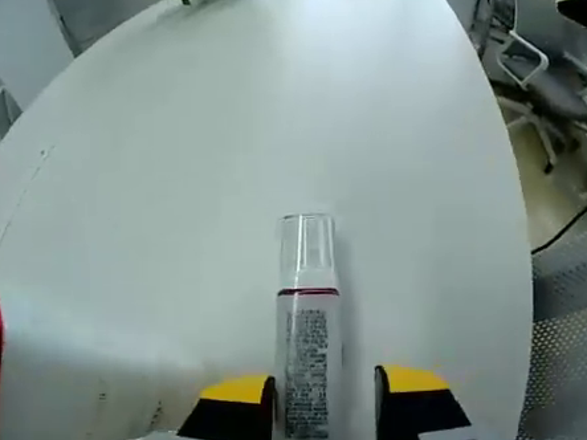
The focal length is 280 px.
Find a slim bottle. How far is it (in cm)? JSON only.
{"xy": [308, 300], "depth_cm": 11.6}
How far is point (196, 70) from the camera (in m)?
0.287
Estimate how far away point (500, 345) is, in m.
0.124
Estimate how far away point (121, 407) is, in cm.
12.1
